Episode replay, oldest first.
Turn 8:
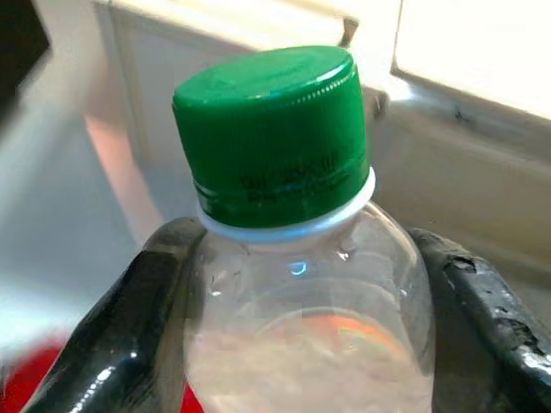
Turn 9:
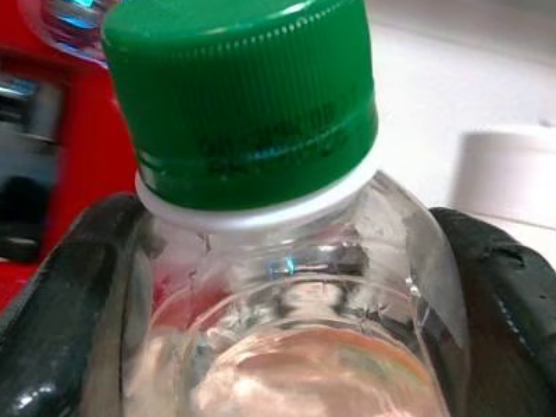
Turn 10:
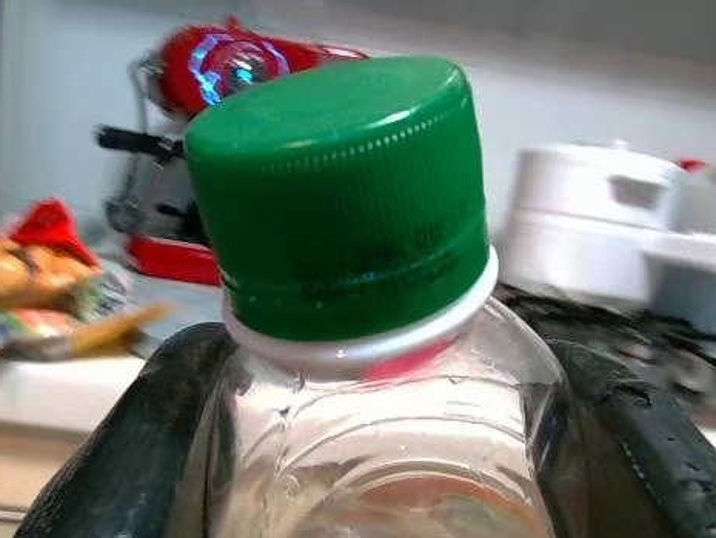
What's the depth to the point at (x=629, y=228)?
Approximately 68.6 cm
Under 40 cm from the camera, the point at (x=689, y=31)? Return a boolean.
False
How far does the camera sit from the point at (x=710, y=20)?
Approximately 89.9 cm
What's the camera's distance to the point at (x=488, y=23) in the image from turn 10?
Approximately 87.9 cm
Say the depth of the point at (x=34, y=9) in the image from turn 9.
Approximately 36.2 cm
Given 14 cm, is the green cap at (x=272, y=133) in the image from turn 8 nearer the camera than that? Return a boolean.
True
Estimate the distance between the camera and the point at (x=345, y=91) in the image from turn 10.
Approximately 6.7 cm
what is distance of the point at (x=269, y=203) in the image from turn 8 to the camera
Approximately 6.2 cm
